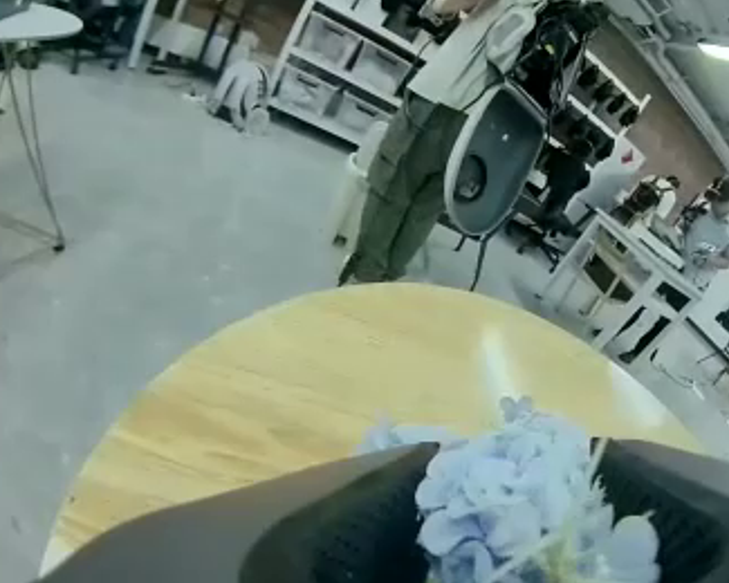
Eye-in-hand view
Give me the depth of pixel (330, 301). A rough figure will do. ~28 centimetres
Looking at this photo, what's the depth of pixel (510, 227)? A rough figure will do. ~309 centimetres
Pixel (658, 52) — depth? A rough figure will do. ~210 centimetres
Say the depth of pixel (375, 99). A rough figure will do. ~253 centimetres
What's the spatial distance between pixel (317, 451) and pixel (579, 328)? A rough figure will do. ~236 centimetres
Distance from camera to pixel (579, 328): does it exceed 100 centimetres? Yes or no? yes
